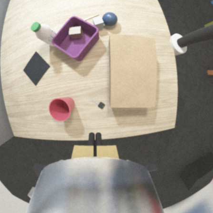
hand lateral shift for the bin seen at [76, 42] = left: 0.07 m
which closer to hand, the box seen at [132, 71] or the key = the box
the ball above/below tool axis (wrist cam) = up: 0.23 m
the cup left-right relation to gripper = left
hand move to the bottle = left: 0.15 m, then up: 0.18 m, then forward: 0.21 m
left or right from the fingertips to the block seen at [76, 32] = left
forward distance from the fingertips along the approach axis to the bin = 0.31 m
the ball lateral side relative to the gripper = right
